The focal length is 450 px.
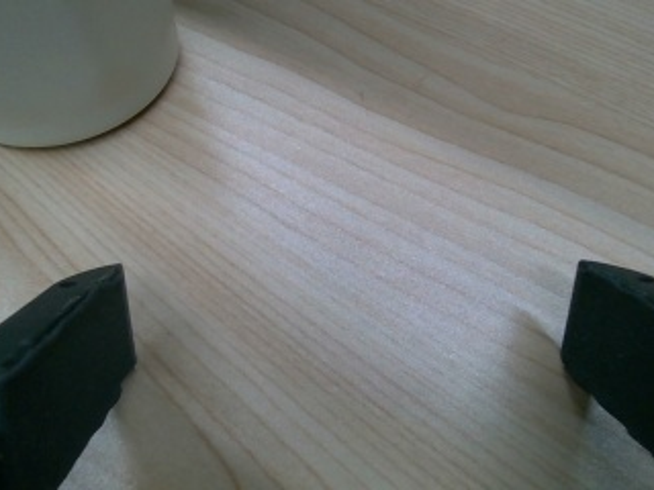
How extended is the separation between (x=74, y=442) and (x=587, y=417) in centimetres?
9.7

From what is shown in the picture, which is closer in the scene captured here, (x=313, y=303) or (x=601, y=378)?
(x=601, y=378)

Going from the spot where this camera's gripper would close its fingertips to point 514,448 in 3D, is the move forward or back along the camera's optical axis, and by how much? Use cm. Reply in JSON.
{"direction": "back", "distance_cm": 2.1}

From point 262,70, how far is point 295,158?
35 millimetres

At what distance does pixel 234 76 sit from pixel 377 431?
107mm

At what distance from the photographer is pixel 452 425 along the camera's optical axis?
3.65 inches

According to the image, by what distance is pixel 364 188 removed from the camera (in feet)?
0.386

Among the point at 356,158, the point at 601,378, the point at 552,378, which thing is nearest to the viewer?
the point at 601,378

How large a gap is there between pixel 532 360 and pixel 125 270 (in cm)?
9.5

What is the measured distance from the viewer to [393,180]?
11.9 cm

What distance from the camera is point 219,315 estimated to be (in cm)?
10.1

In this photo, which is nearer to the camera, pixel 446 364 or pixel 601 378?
pixel 601 378

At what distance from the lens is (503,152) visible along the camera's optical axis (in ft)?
0.409

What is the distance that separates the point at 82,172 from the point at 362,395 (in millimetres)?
92

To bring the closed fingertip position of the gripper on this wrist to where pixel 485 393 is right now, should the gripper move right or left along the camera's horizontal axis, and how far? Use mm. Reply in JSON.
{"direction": "right", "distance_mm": 30}

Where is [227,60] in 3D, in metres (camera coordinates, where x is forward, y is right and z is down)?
(0.137, -0.031, -0.058)

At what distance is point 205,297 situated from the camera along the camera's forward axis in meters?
0.103

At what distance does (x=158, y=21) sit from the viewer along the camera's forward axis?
114 millimetres

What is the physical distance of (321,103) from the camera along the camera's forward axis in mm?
131

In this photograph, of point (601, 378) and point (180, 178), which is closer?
point (601, 378)

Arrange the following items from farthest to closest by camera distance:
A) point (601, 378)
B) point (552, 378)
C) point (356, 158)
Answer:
point (356, 158), point (552, 378), point (601, 378)

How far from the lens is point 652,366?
67 mm

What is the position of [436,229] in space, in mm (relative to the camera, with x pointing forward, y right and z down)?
(113, 27, -4)

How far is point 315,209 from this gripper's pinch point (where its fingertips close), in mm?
17

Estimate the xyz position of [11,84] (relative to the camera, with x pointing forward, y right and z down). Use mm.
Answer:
(96, -71, -36)

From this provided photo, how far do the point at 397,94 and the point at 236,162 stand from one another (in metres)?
0.052

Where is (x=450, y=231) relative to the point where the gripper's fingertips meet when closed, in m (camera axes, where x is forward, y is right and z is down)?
(0.000, 0.027, -0.010)
